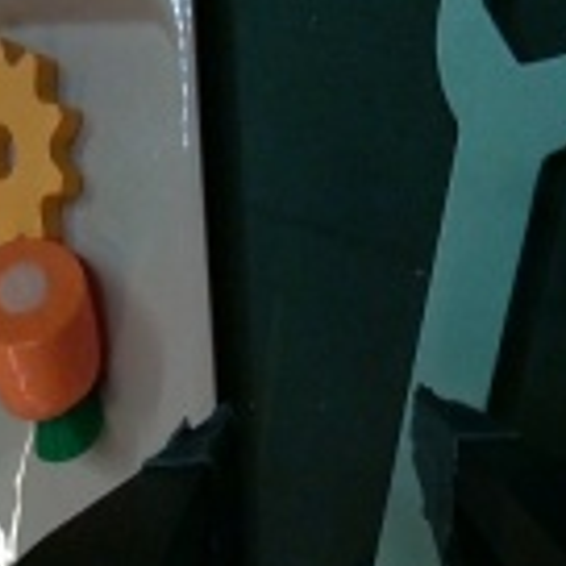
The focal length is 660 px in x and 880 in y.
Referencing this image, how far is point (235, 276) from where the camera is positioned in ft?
0.581

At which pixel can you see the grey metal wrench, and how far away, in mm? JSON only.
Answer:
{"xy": [476, 280], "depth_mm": 144}

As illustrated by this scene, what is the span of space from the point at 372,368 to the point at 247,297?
0.122 ft

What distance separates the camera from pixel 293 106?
168 mm

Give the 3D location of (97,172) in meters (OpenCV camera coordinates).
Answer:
(-0.054, -0.024, 0.194)

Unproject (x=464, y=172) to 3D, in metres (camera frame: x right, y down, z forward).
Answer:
(0.040, -0.018, 0.144)

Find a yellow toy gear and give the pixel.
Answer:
(18, 139)

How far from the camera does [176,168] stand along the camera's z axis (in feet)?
0.594

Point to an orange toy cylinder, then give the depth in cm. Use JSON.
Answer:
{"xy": [31, 314], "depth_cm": 18.1}

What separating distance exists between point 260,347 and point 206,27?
65mm

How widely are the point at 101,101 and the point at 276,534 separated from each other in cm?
10.5

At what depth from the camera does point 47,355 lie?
0.587 feet

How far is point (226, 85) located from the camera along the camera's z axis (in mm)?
176

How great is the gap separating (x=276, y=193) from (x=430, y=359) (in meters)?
0.051

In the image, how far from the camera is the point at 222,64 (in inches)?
6.93

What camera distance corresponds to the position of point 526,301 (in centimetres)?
14.5

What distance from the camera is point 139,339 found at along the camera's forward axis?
0.191 meters
